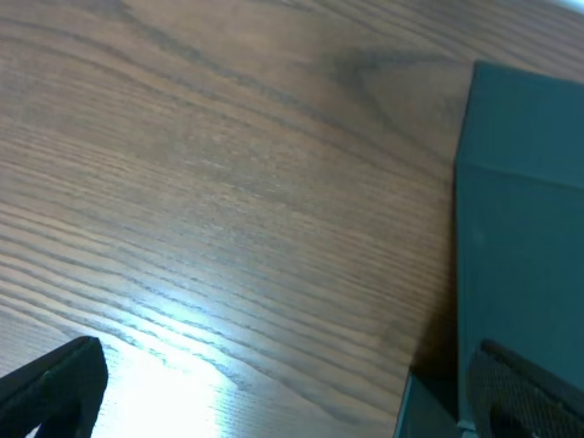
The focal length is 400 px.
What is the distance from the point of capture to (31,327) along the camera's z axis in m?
0.288

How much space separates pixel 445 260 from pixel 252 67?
20.7 centimetres

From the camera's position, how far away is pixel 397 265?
0.301 metres

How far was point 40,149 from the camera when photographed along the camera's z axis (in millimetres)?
287

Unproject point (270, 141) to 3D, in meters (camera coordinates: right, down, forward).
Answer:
(-0.016, -0.058, 0.296)

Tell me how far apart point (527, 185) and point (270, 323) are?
221 mm

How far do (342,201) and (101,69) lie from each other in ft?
0.670

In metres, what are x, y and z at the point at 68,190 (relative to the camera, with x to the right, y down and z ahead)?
(-0.166, -0.021, 0.288)

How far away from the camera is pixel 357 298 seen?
300 mm

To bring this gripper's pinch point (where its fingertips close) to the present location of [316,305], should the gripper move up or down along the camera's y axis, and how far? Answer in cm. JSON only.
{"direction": "down", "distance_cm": 3.2}

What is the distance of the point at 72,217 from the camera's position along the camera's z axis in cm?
28.9

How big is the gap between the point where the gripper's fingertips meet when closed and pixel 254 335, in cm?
21.0

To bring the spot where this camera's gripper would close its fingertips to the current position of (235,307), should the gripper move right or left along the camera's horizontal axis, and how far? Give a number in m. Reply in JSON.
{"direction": "left", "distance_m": 0.039}

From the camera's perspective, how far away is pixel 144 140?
291mm

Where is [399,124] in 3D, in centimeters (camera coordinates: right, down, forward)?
(8.1, -7.1, 30.0)

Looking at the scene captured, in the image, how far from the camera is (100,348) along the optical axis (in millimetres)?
93

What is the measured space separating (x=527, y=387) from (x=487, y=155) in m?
0.266

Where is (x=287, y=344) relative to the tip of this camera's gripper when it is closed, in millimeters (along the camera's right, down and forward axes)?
(0, 61, 203)

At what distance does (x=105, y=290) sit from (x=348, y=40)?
0.857ft

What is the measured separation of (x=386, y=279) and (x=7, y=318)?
28.5cm

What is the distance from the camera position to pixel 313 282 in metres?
0.298

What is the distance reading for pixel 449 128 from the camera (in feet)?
0.992
